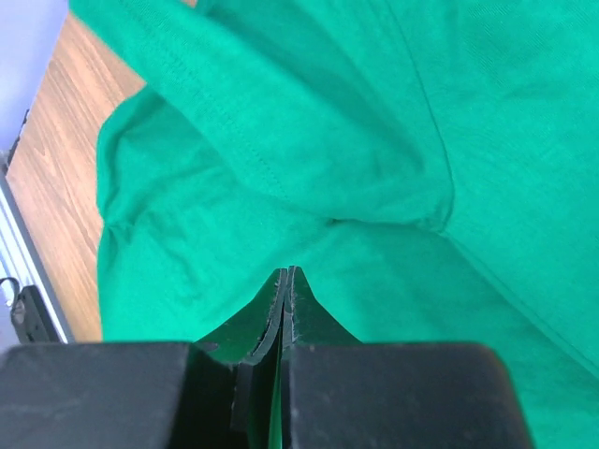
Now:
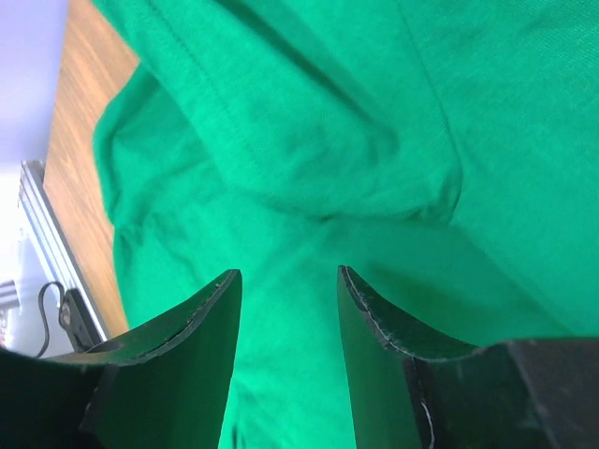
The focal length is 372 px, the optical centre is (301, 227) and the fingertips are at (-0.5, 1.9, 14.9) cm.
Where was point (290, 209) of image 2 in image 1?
[301, 213]
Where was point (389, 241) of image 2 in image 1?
[388, 246]
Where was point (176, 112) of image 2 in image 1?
[191, 121]
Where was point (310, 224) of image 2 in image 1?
[316, 227]
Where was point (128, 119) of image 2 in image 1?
[139, 120]
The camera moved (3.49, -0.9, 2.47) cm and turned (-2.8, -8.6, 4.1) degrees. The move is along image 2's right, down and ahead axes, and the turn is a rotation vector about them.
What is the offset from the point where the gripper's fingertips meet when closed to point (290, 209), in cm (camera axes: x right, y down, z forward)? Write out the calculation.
Match in image 1: (301, 213)
Lens distortion: small
Without the rotation = (301, 213) rotated by (2.8, 8.6, -4.1) degrees = (356, 192)
Parallax in x = 356 - 290 = 66 px
Pixels from centre = 356 - 301 = 55 px
Depth = (focal length × move right - pixels from centre × move ahead) / parallax = (372 × 3.49 - 55 × 2.47) / 66 = (1298.28 - 135.85) / 66 = 1162.43 / 66 = 17.6 cm
Right of the camera = (x - centre x) × depth / focal length = (290 - 301) × 17.6 / 372 = -0.5 cm
Down from the camera = (y - centre y) × depth / focal length = (209 - 227) × 17.6 / 372 = -0.9 cm
Offset = (right, down, depth) - fingertips = (-0.5, -0.9, 17.6) - (-0.5, 1.9, 14.9) = (0.0, -2.8, 2.7) cm
Between the fingers? no
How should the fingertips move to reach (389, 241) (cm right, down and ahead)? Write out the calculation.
Match in image 1: (388, 246)
Lens distortion: small
Without the rotation = (388, 246) rotated by (2.8, 8.6, -4.1) degrees = (450, 220)
Parallax in x = 450 - 389 = 61 px
Pixels from centre = 450 - 301 = 149 px
Depth = (focal length × move right - pixels from centre × move ahead) / parallax = (372 × 3.49 - 149 × 2.47) / 61 = (1298.28 - 368.03) / 61 = 930.25 / 61 = 15.2 cm
Right of the camera = (x - centre x) × depth / focal length = (389 - 301) × 15.2 / 372 = 3.6 cm
Down from the camera = (y - centre y) × depth / focal length = (241 - 227) × 15.2 / 372 = 0.6 cm
Offset = (right, down, depth) - fingertips = (3.6, 0.6, 15.2) - (-0.5, 1.9, 14.9) = (4.1, -1.3, 0.3) cm
Between the fingers? maybe
